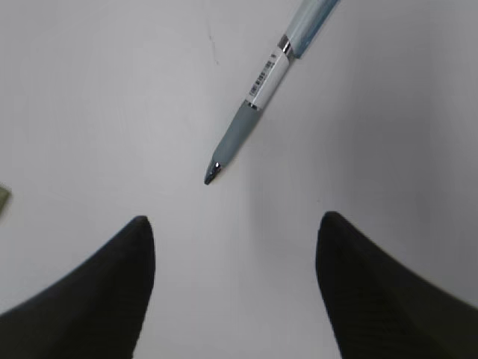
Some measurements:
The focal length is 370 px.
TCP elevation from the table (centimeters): 10
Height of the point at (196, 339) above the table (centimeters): 0
